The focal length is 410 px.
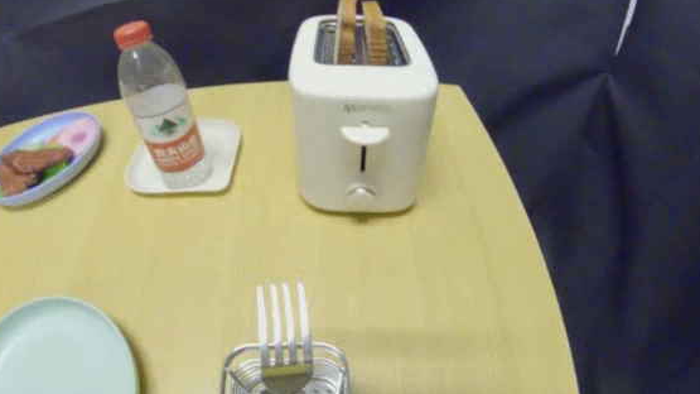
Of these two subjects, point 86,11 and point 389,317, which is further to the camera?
point 86,11

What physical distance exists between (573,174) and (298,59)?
734mm

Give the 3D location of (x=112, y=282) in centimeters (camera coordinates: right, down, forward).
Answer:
(-23.6, 8.8, 34.8)

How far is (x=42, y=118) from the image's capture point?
0.60 meters

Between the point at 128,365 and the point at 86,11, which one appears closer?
the point at 128,365

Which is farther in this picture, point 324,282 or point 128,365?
point 324,282

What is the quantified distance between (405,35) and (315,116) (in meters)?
0.16

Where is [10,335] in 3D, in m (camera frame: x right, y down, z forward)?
(-0.334, 0.135, 0.273)

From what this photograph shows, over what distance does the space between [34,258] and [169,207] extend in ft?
0.60

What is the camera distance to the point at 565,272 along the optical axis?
0.85 meters

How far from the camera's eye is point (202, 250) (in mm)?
385

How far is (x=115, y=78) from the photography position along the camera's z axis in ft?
2.22

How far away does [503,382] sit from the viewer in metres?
0.29

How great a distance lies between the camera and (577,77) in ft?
2.43

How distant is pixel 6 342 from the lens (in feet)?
0.88

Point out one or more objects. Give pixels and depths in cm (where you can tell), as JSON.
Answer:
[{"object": "white toaster", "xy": [365, 126], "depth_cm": 33.2}, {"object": "silver fork", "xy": [285, 346]}, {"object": "wooden table", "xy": [463, 327], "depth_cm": 33.3}, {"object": "water bottle", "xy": [160, 107]}, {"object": "pale green plate", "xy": [52, 390], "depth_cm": 24.7}]

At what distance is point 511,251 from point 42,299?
0.48 meters

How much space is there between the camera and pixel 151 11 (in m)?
0.59
